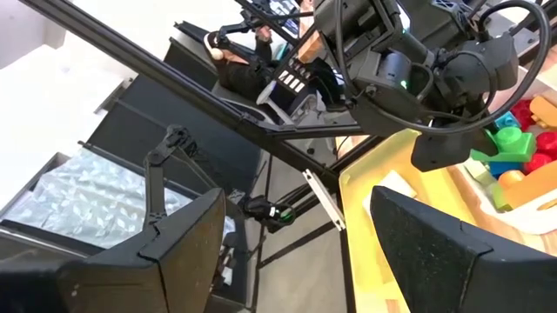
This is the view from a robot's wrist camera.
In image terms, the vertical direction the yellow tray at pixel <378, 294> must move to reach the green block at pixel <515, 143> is up.
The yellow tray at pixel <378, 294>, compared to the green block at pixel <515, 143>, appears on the left side in the image.
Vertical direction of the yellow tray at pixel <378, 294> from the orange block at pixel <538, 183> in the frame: down
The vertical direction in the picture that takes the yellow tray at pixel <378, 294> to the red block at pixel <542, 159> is up.
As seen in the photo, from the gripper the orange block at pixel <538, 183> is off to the right.
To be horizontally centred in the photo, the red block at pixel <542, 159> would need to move left.
